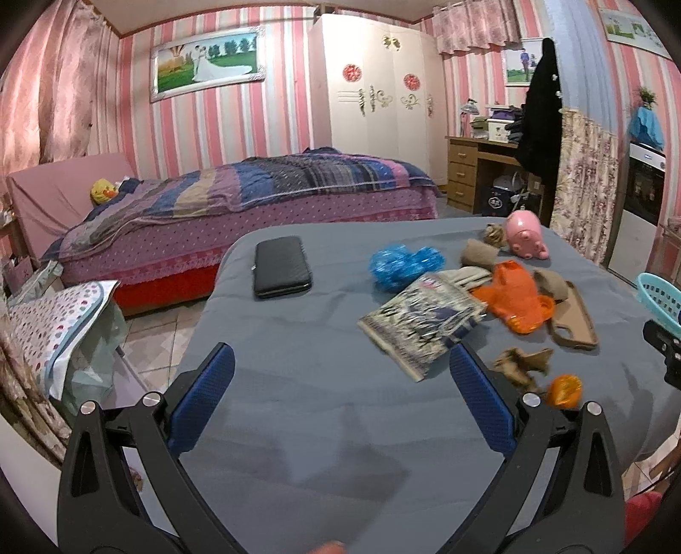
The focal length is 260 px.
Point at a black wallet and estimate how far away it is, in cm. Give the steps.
Location: (281, 272)
Edges: (252, 272), (307, 261)
Size in the image = sqrt((307 - 252)^2 + (272 - 261)^2) = 56 px
True size ≈ 8.2 cm
Distance from the camera = focal length * true size / size in the image = 260 * 8.2 / 56 = 38.1 cm
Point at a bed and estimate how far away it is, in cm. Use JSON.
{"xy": [238, 204], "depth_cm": 103.1}
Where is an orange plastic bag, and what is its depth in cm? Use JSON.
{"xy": [513, 295], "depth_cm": 27.7}
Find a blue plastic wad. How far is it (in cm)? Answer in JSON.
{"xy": [399, 261], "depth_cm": 32.3}
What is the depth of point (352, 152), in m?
2.511
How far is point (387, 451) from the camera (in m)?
0.157
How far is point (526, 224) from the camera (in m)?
0.375
